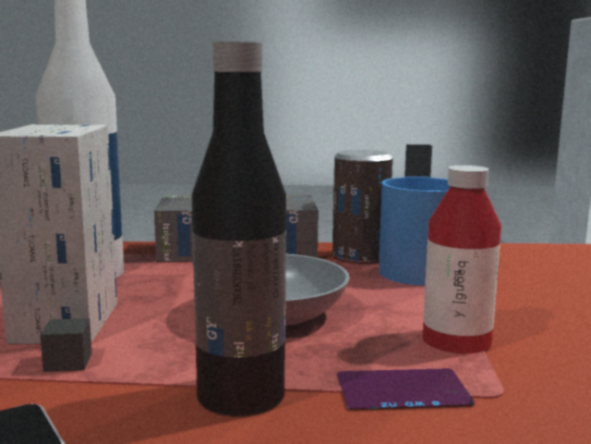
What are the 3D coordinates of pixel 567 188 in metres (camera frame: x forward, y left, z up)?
(2.401, -0.971, 0.120)

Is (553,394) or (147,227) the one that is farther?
(147,227)

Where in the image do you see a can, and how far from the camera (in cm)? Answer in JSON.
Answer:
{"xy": [358, 203], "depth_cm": 74.0}

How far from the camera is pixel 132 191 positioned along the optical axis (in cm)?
486.8

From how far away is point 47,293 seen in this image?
1.723 ft

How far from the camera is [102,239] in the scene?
0.572 metres

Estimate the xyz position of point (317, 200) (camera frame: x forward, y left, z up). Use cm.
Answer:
(463.2, -15.0, 15.0)

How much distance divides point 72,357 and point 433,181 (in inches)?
16.94

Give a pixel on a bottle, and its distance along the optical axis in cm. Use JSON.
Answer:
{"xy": [462, 265], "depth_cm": 51.0}

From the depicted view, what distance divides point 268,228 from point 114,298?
10.36 inches

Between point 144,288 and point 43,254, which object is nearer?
point 43,254

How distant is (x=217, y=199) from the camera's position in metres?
0.401

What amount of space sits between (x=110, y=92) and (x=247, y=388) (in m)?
0.372

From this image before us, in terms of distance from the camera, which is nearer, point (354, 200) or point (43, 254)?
point (43, 254)

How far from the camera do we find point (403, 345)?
1.771 ft

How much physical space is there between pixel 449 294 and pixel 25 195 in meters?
0.331

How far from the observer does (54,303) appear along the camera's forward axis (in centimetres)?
52.7

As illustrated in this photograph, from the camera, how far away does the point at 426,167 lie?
372.2 centimetres

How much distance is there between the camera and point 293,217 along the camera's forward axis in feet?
2.486
